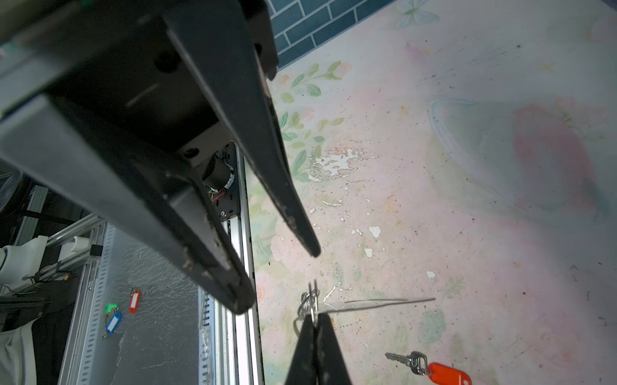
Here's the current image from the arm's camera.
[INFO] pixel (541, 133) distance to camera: 12.9 in
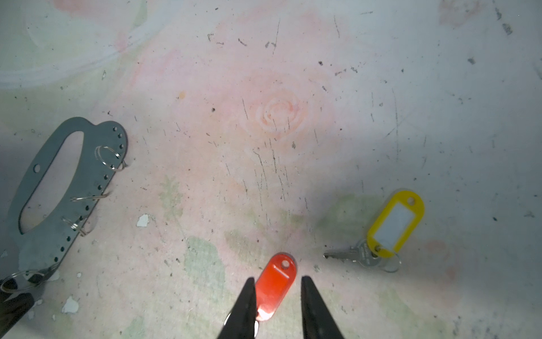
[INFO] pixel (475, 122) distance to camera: 5.3 in
